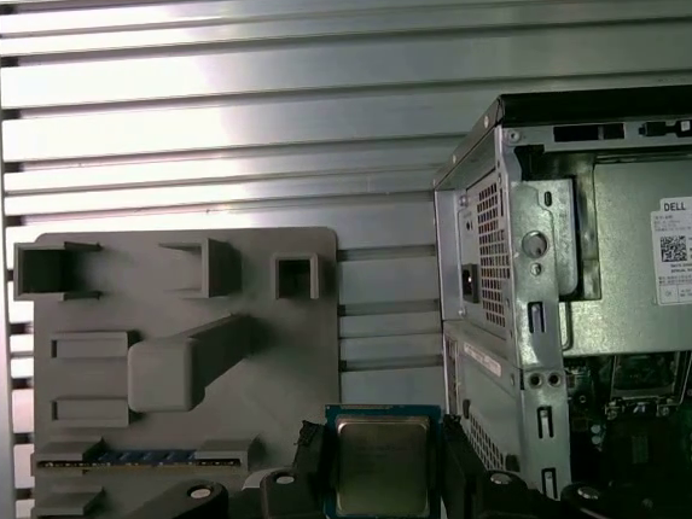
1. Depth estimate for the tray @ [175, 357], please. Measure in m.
0.20 meters
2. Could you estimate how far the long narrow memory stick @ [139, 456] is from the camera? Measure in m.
0.33 meters
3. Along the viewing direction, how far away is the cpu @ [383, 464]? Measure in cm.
15 centimeters
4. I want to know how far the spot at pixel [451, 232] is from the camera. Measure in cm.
33 centimeters
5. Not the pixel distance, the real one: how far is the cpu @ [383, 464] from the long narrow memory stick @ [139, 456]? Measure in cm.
25 centimeters
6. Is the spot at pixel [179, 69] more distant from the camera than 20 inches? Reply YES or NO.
NO
